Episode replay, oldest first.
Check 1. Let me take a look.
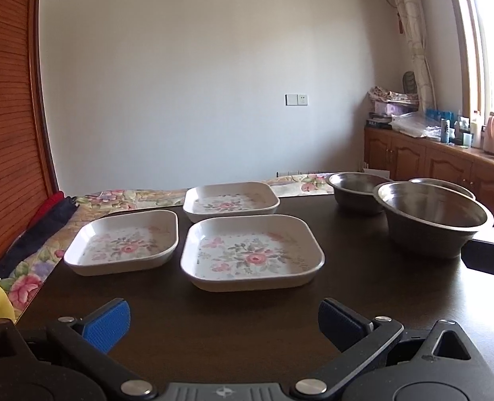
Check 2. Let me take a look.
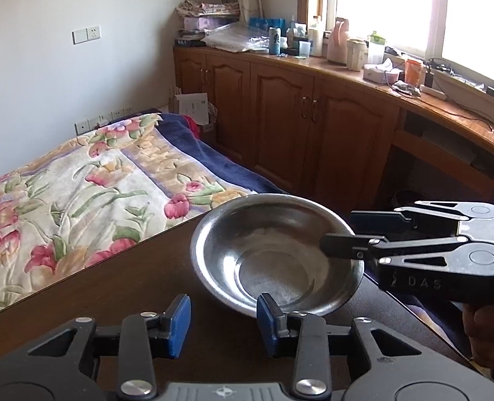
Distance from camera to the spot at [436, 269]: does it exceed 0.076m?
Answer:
Yes.
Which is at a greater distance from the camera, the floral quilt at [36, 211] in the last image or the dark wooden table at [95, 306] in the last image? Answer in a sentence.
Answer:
I think the floral quilt.
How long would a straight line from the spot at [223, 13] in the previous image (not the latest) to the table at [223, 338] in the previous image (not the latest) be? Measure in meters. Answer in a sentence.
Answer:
My estimate is 2.21m.
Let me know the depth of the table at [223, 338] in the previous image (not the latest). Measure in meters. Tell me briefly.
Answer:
Roughly 0.22m from the viewpoint.
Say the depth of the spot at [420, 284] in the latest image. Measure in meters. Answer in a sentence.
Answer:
I'd estimate 0.14m.
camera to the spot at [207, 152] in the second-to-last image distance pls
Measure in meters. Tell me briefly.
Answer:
Roughly 2.15m from the viewpoint.
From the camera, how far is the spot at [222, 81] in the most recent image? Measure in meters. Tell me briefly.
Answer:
Roughly 1.59m.
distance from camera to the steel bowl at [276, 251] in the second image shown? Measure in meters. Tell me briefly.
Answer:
Estimated at 0.24m.
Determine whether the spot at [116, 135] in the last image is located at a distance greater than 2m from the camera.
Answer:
No.
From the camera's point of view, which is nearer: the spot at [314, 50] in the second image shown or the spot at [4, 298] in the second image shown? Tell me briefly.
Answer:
Closer: the spot at [4, 298] in the second image shown
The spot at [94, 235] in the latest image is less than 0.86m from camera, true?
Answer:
Yes.
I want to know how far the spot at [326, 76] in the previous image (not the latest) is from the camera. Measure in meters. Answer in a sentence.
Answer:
Its depth is about 2.09m.
